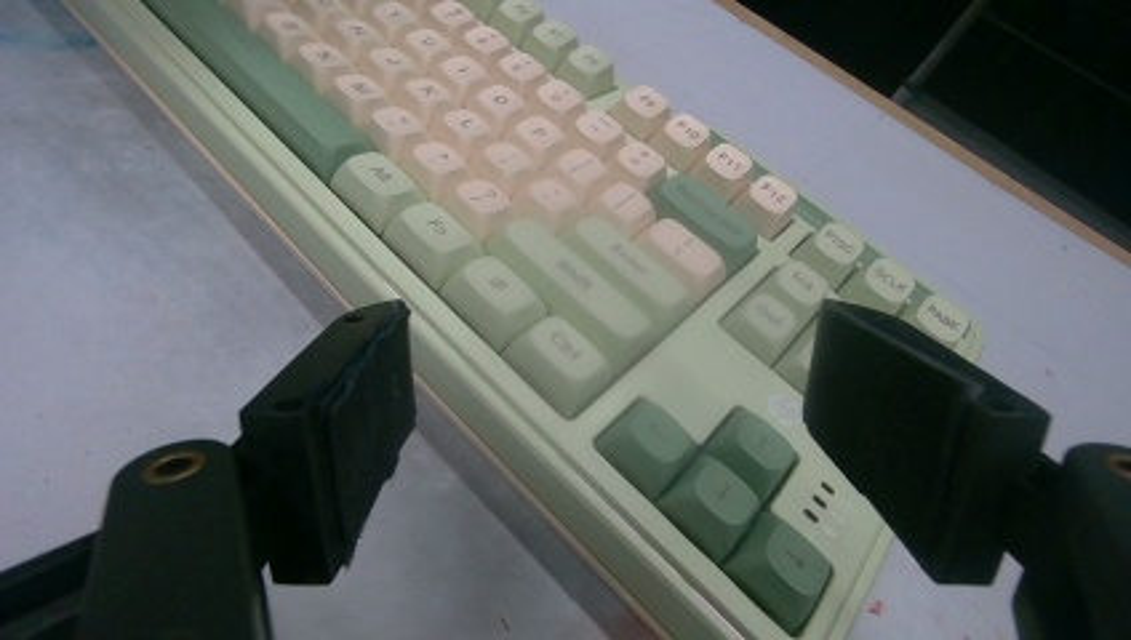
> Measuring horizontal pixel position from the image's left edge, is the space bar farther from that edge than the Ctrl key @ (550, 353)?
no
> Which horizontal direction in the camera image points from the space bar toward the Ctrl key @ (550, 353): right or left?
right
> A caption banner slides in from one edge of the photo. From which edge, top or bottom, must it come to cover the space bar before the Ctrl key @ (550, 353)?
top
